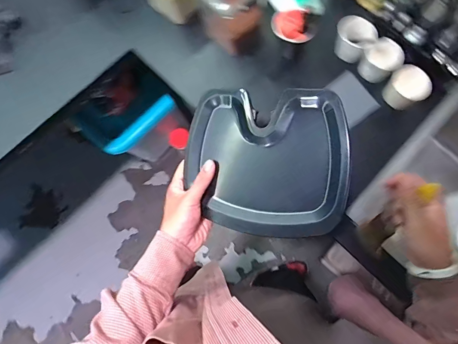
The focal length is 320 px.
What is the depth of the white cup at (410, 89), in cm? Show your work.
Opposite edges: (389, 105), (424, 71)
Real size ≈ 10.2 cm
Size in the image = √((424 − 389)² + (105 − 71)²) = 49 px
Distance from the camera = focal length × real size / size in the image = 320 × 10.2 / 49 = 66.6 cm
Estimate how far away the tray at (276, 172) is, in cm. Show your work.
Opposite edges: (183, 163), (350, 163)
Real size ≈ 23.4 cm
Size in the image = 350 − 183 = 167 px
Distance from the camera = focal length × real size / size in the image = 320 × 23.4 / 167 = 44.8 cm
